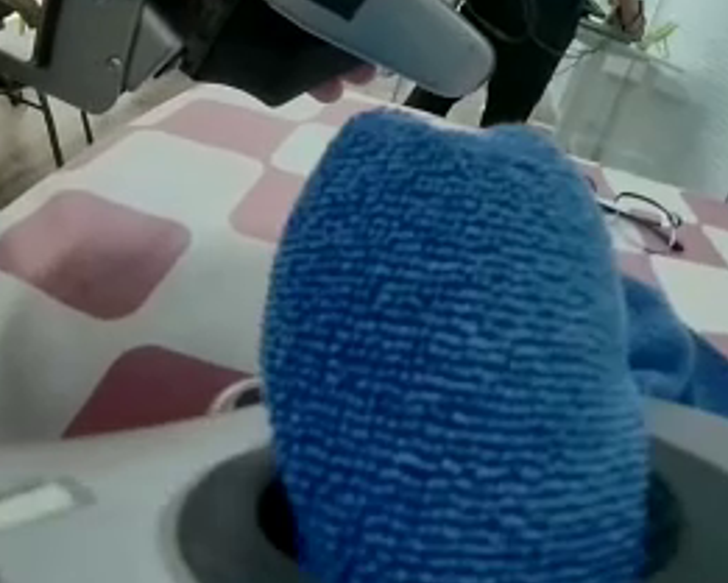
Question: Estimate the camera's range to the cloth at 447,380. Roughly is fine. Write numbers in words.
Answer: sixty-one millimetres

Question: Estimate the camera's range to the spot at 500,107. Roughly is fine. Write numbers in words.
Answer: one thousand thirty-seven millimetres

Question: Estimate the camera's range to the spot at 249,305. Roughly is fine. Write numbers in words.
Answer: one hundred eighty-two millimetres

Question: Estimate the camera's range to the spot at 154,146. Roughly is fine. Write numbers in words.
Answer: two hundred forty-four millimetres

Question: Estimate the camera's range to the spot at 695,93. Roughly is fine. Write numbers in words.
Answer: nine hundred seventy-four millimetres

